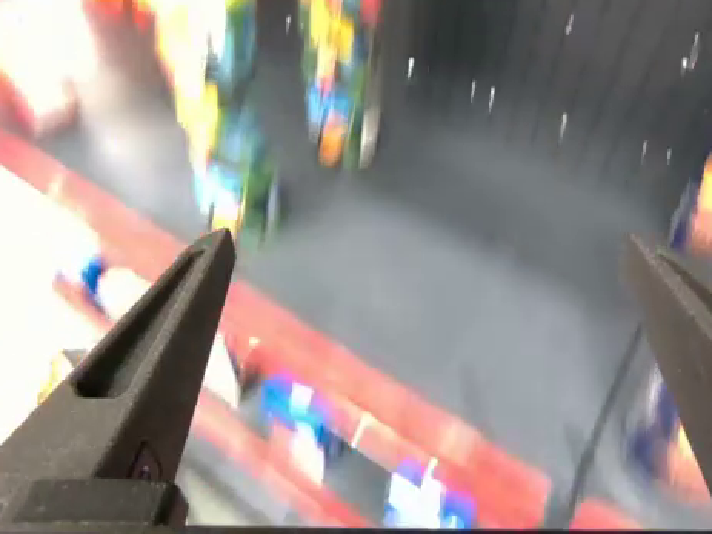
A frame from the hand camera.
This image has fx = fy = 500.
What distance separates pixel <200, 271> from the camera? (in inches)
Answer: 4.2 in
Length of the straight line joining pixel <474, 148> and pixel <128, 34>? (in inches)
Answer: 18.4 in
Find out if pixel <128, 34> is farther than 60 in from the camera
Write 1 for yes and 0 for no.
Answer: 0
Relative to the camera, is pixel <485, 148> nearer than pixel <357, 280>? Write 1 for yes and 0 for no.
Answer: 0
